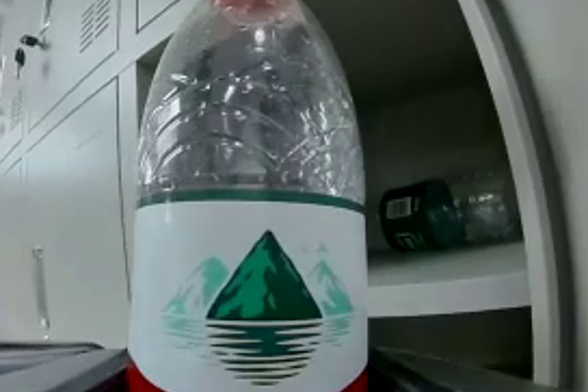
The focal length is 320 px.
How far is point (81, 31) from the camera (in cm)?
35.2
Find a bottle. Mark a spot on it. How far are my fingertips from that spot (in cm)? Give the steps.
Where the fingertips would meet: pixel (227, 337), depth ≈ 10.7 cm
Bottle: pixel (251, 278), depth ≈ 6.1 cm
Forward = object depth − fingertip depth = 6.1 − 10.7 = -4.6 cm
Right of the fingertips ≈ 0.8 cm
Down from the fingertips ≈ -3.5 cm
Distance = √(forward² + right² + down²) = √((-4.6)² + 0.8² + (-3.5)²) = 5.8 cm
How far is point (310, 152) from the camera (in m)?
0.071
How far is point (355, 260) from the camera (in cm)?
7.2
